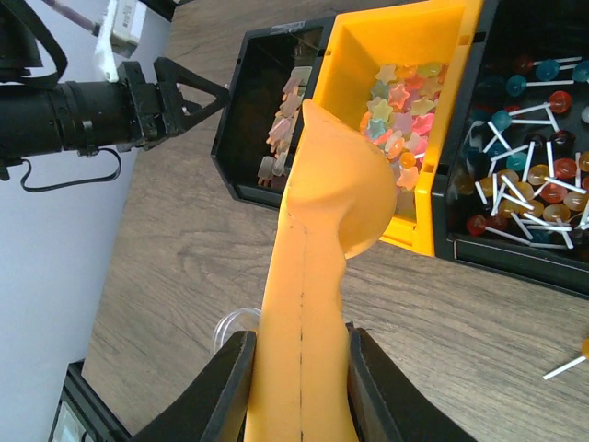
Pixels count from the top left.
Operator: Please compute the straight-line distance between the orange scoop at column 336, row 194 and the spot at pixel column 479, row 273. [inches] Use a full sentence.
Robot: The orange scoop at column 336, row 194 and the spot at pixel column 479, row 273 are 8.2 inches apart.
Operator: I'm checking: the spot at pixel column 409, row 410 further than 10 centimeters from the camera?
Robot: Nope
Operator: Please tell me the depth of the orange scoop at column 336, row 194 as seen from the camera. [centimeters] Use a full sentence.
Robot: The orange scoop at column 336, row 194 has a depth from the camera of 12.7 centimeters.
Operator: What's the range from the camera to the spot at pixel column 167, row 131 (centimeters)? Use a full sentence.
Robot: The camera sees the spot at pixel column 167, row 131 at a depth of 31.2 centimeters.
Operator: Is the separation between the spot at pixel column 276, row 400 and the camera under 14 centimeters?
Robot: Yep
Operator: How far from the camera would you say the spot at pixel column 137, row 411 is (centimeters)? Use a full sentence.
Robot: The range from the camera to the spot at pixel column 137, row 411 is 53.2 centimeters.
